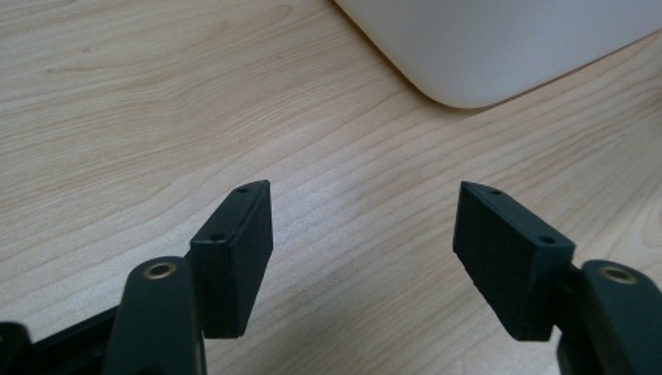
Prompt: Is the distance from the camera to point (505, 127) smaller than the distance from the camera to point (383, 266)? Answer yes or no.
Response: no

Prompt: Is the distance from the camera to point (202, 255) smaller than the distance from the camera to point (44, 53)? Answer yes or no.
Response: yes

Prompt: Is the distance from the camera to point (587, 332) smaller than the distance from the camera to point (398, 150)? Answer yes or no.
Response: yes

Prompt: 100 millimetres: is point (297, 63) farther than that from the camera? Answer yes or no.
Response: yes

